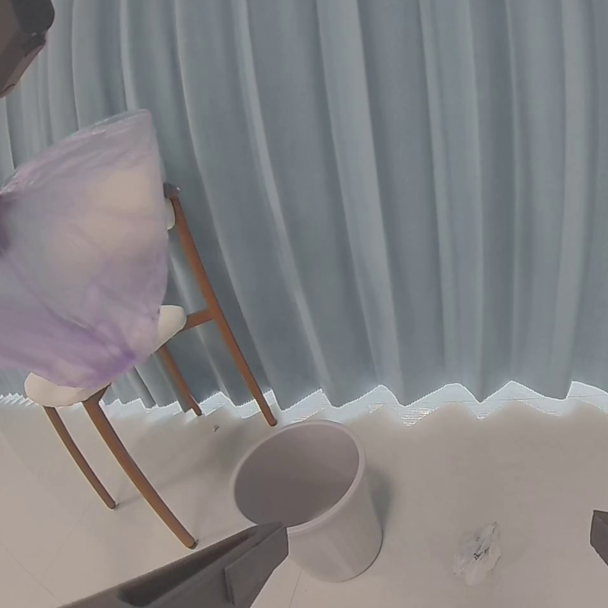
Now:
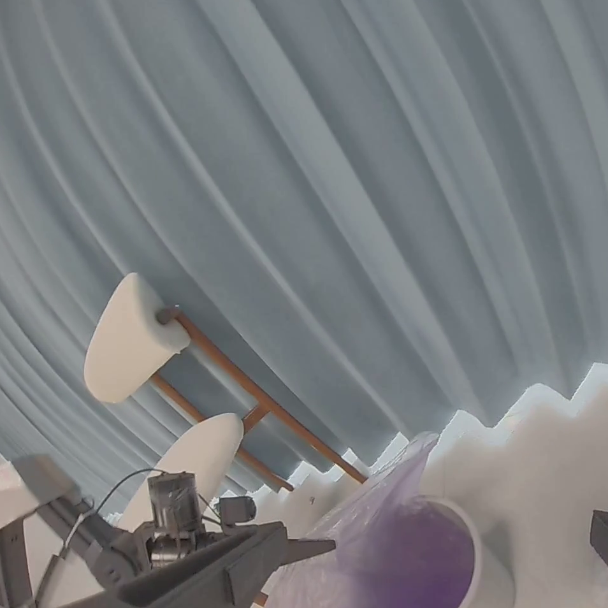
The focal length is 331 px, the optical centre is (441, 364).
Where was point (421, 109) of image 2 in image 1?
[443, 117]
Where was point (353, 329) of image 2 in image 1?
[317, 273]
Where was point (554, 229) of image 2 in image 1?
[510, 249]
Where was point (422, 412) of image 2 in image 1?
[349, 373]
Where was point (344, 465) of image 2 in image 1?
[262, 403]
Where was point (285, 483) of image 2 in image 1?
[195, 406]
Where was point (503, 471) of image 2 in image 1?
[403, 446]
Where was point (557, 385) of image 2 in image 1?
[473, 387]
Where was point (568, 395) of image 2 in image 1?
[479, 398]
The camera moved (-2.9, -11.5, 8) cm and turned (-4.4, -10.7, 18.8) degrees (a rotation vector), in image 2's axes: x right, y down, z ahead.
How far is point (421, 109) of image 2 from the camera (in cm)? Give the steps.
Match in image 1: (443, 117)
Lens distortion: too large to triangulate
Depth by eye ≈ 46.4 cm
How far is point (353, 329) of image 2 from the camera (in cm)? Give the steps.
Match in image 1: (317, 273)
Lens distortion: too large to triangulate
Depth by eye ≈ 69.4 cm
